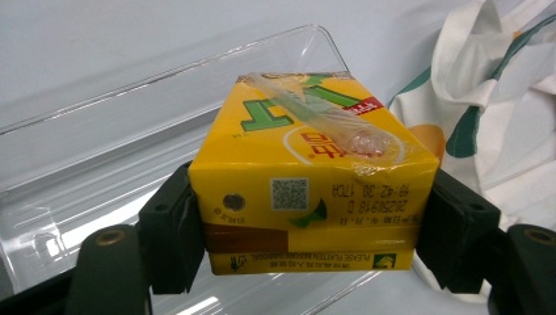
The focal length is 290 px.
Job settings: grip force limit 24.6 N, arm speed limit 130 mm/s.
Estimate the camera's range to the spot at (9, 229). Give it in inches. Number only.

7.9

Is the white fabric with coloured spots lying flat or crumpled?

The fabric is crumpled.

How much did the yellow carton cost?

Can't tell from the photo.

Give me the range from the camera to the spot at (171, 126). Give it in inches. Number only.

9.3

Estimate the distance from the camera to the yellow drink carton at (308, 190). Give it in inches. Number only.

2.9

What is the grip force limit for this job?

24.6 N

Do you think the spot at (106, 238) or the spot at (37, 79) is closer to the camera?

spot at (106, 238)

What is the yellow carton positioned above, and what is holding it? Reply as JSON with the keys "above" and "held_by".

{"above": "clear plastic tray", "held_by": "black gripper fingers"}

